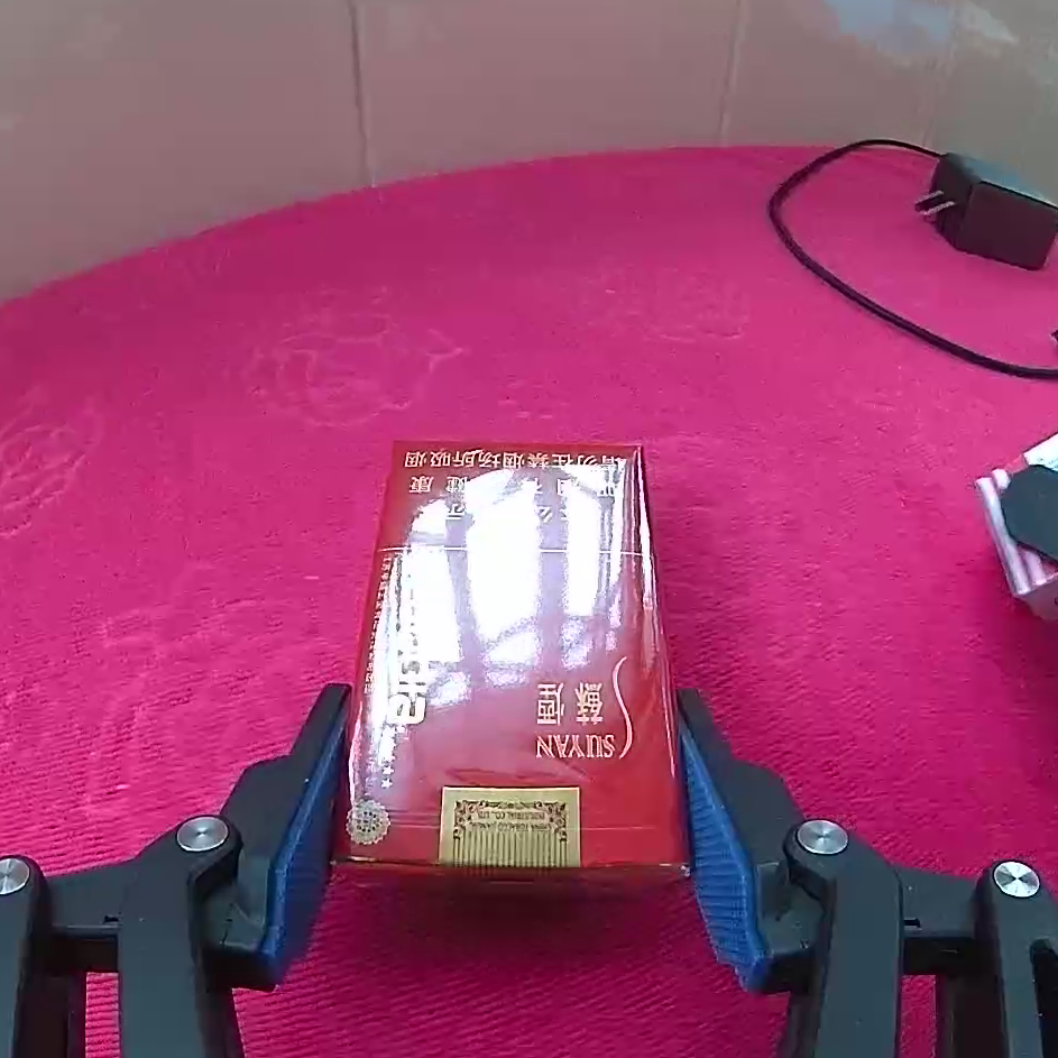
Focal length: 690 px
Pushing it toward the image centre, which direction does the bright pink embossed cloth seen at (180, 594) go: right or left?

right

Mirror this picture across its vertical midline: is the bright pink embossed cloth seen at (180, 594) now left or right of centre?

right

